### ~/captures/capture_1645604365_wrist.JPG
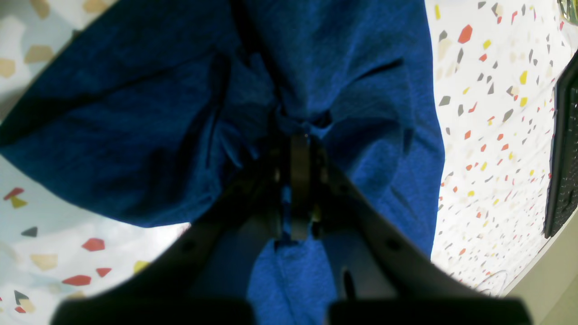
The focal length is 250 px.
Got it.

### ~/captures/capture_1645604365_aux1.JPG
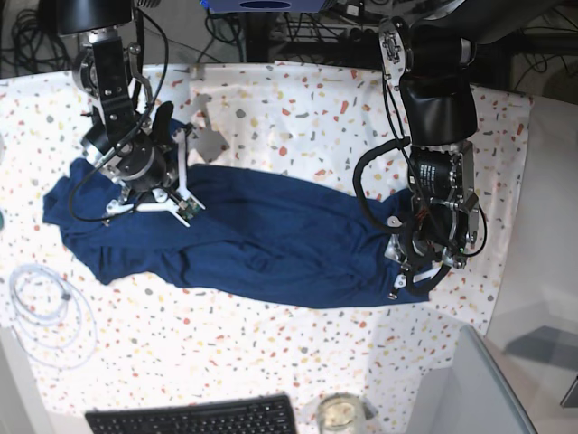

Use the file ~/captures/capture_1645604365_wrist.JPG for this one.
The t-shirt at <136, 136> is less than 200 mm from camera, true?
Yes
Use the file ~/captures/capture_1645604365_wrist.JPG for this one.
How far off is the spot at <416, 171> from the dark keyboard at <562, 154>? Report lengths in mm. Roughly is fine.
Around 315 mm, point to point.
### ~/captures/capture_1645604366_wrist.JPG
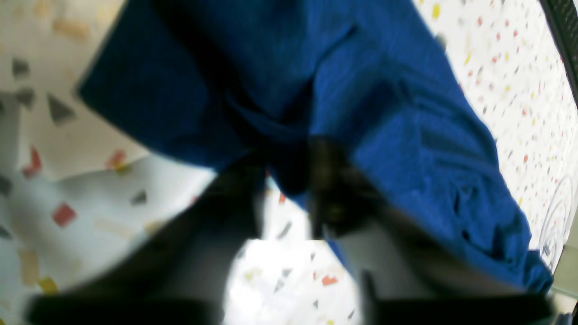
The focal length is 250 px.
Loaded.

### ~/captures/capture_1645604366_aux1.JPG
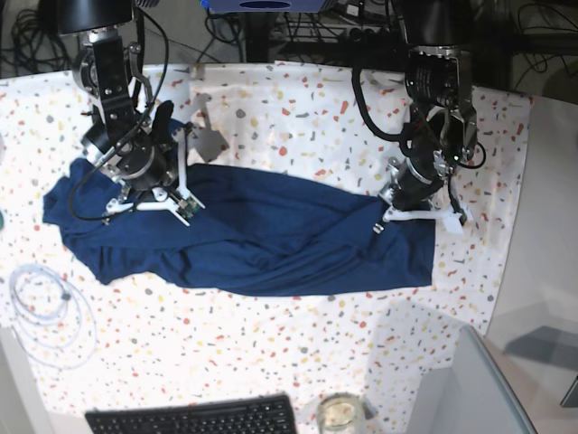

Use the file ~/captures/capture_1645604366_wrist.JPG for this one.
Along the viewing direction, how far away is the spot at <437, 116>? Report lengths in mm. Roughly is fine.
The spot at <437, 116> sits about 200 mm away.
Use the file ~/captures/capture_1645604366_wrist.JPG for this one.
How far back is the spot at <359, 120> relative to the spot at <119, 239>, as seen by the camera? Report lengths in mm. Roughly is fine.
I'd say 45 mm.
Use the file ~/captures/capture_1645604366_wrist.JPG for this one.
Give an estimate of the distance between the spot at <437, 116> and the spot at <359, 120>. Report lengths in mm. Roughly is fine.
Roughly 84 mm.
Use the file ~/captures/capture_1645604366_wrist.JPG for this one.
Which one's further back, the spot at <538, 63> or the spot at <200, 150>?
The spot at <538, 63>, I'd say.
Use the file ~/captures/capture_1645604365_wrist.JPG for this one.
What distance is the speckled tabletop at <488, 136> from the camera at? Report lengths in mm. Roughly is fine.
243 mm, roughly.
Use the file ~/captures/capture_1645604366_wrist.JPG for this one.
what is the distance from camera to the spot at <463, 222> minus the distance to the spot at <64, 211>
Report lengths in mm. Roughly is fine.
By about 135 mm.
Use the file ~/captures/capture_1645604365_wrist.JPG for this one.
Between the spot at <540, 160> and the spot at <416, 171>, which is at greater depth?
The spot at <540, 160>, I'd say.
